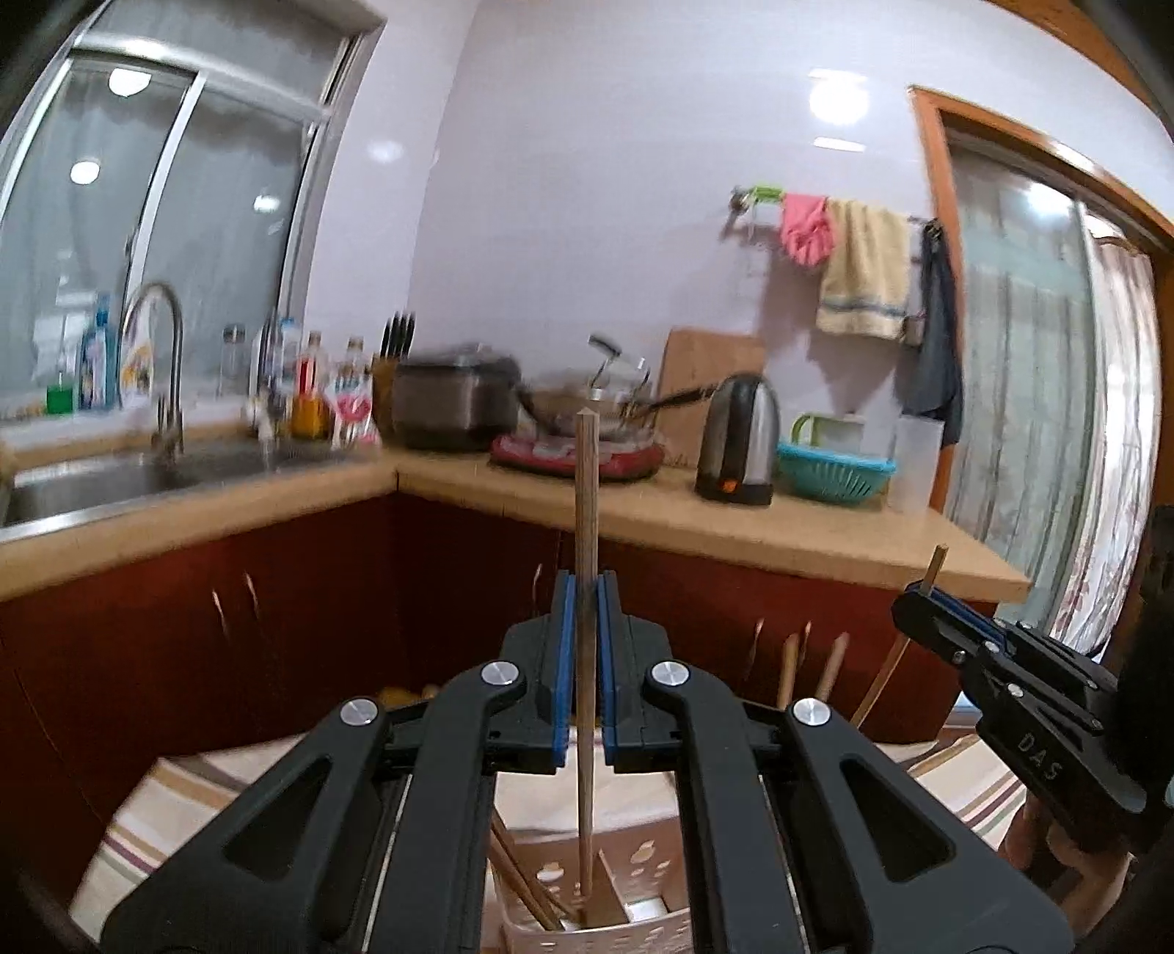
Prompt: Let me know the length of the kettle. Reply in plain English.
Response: From one end to the other, the kettle is roughly 0.22 m.

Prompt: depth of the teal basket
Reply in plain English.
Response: The teal basket lies at roughly 0.81 m from the camera.

